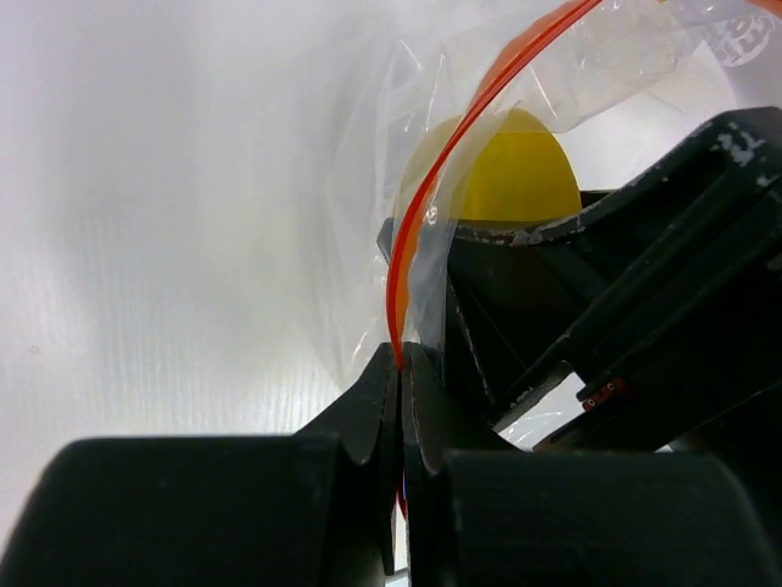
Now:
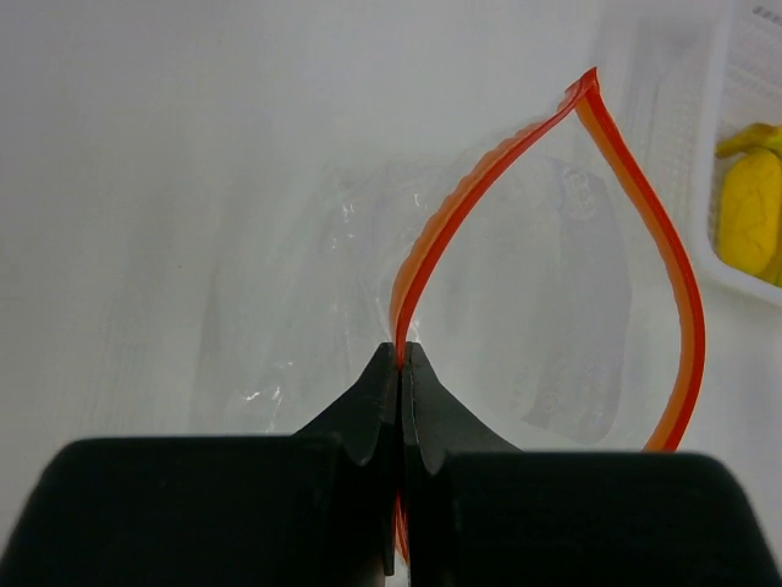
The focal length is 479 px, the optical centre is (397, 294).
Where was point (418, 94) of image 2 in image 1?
out of view
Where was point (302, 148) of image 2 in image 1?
out of view
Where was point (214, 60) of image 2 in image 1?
out of view
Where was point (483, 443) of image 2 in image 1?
on the gripper
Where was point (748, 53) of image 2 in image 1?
out of view
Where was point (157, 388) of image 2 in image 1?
out of view
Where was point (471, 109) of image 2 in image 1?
out of view
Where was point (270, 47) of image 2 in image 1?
out of view
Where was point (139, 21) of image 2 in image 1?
out of view
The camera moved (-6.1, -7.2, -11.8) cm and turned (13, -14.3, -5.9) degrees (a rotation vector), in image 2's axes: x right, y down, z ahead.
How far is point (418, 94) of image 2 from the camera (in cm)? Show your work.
Match in image 1: out of view, so can't triangulate
Estimated depth ~ 40.1 cm
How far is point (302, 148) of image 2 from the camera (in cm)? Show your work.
Match in image 1: out of view, so can't triangulate
Estimated depth ~ 36.7 cm
